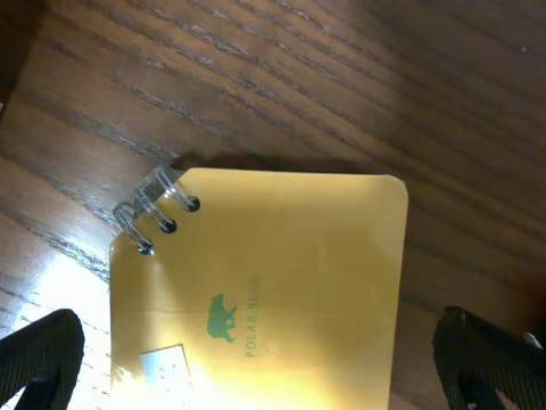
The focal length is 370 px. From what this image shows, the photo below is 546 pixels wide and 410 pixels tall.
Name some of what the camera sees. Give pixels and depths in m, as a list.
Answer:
- yellow spiral notepad [267,273]: 0.103 m

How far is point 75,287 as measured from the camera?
11.0 cm

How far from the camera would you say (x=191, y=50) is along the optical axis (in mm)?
108

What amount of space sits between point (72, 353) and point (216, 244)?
46mm

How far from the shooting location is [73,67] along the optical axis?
0.343 feet

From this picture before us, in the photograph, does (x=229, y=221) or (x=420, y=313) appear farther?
(x=420, y=313)

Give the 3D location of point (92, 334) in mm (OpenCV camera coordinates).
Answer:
(-56, 40, 111)

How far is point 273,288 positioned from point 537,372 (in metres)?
0.059

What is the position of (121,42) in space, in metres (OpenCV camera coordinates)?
(-0.045, -0.048, 0.105)

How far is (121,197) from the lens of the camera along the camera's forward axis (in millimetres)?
109

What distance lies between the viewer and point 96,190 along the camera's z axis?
108 mm

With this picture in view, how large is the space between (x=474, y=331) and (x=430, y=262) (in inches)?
1.65

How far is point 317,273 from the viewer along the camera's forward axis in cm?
10.4

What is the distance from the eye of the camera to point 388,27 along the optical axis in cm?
11.3

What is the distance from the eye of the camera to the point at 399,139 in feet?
0.383
